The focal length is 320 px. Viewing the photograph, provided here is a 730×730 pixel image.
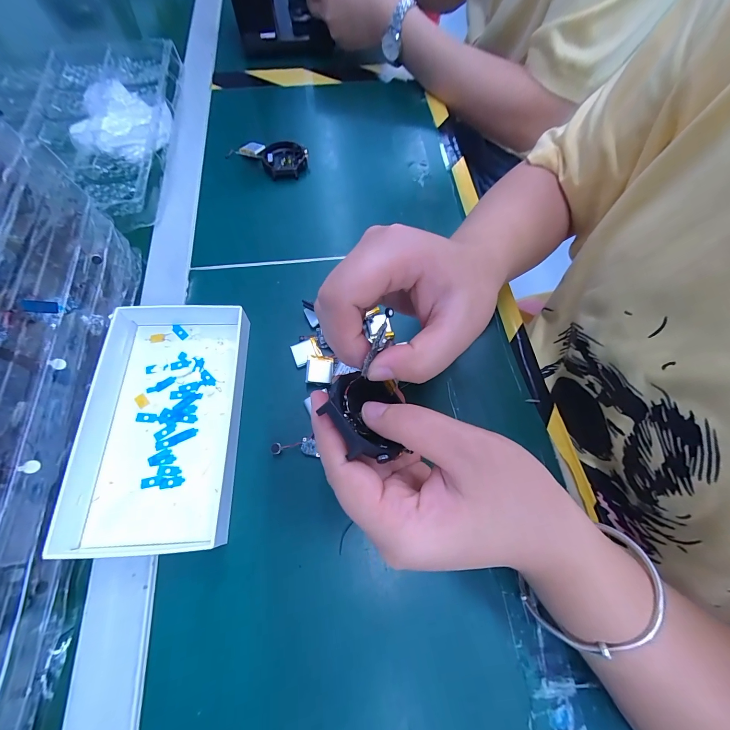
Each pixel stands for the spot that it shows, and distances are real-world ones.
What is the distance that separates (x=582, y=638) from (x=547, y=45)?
509mm

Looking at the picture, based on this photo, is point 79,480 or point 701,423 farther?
point 79,480

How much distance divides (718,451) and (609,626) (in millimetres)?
111

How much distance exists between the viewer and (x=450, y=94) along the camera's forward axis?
1.357ft

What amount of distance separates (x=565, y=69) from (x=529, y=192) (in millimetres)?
206

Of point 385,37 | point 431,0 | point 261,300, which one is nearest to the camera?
point 261,300

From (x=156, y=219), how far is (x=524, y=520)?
0.390 m

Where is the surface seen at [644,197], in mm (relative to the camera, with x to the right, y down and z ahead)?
(181, -108, 209)

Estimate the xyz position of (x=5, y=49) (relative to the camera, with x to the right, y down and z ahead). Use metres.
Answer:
(-1.103, -0.968, 0.989)

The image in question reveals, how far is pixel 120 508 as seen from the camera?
0.221 meters

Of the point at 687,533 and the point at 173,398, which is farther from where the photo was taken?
the point at 173,398

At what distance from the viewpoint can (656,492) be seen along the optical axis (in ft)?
0.678

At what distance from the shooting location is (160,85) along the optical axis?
0.401m

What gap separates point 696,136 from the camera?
0.177 meters

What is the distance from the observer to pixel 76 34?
88.8 cm

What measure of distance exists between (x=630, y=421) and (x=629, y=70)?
9.15 inches

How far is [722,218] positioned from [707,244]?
1.3 centimetres

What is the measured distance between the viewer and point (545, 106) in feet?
1.261

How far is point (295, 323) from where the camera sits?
29.3cm

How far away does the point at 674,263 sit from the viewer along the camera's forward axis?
0.191 meters

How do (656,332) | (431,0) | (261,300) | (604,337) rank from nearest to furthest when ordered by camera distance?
(656,332)
(604,337)
(261,300)
(431,0)

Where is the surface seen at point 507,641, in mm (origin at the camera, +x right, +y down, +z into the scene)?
(89, 173, 202)
